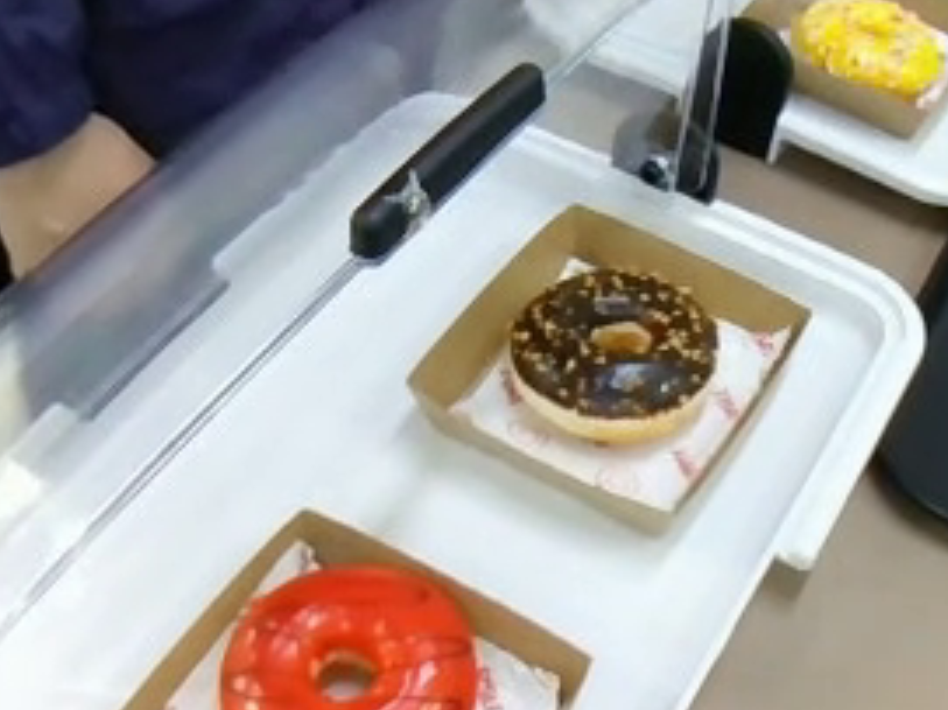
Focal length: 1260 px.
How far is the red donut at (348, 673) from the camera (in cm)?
45.5
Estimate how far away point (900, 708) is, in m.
0.502
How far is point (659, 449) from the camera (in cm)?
55.6
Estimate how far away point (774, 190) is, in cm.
69.0
